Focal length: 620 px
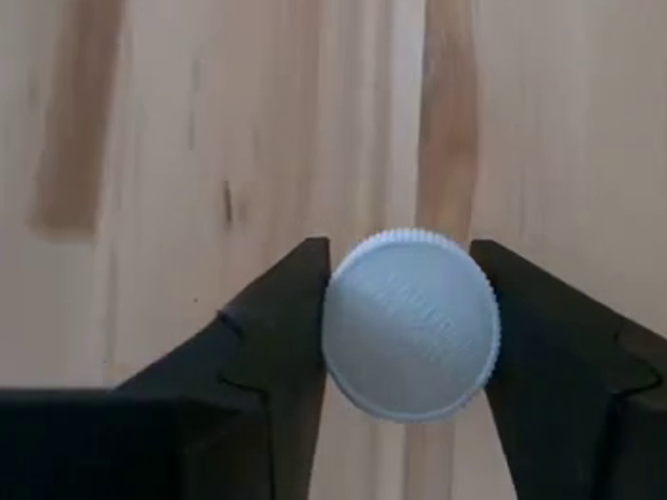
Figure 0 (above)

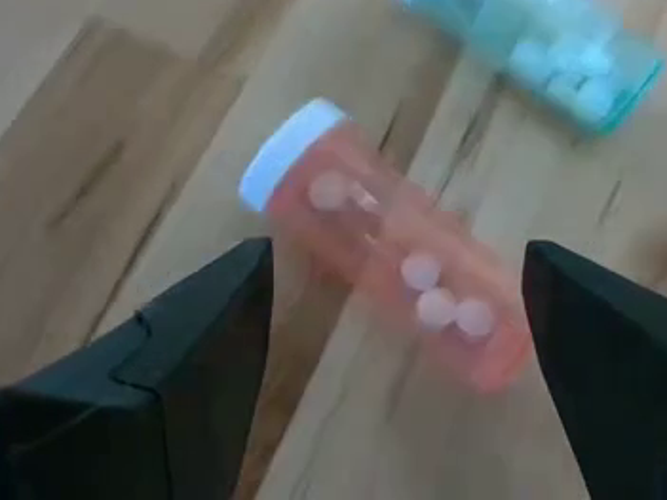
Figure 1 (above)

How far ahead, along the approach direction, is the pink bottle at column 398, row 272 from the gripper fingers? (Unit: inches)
0.8 in

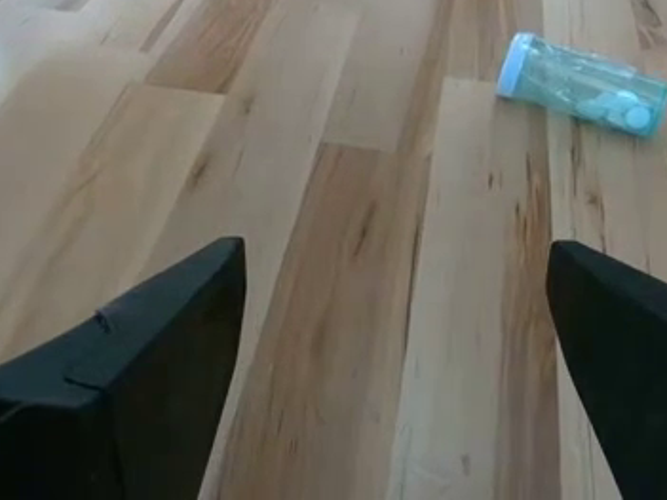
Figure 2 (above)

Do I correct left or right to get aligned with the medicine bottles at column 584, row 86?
Right

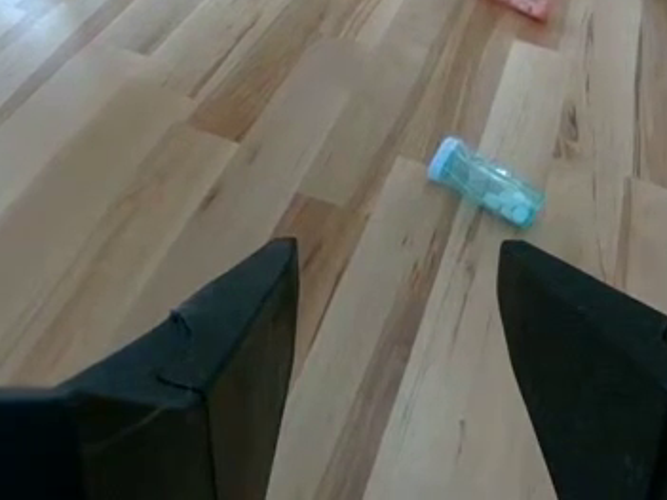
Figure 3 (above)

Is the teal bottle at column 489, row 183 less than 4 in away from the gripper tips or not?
No

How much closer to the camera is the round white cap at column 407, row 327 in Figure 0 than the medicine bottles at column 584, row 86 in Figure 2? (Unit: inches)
6.0 in

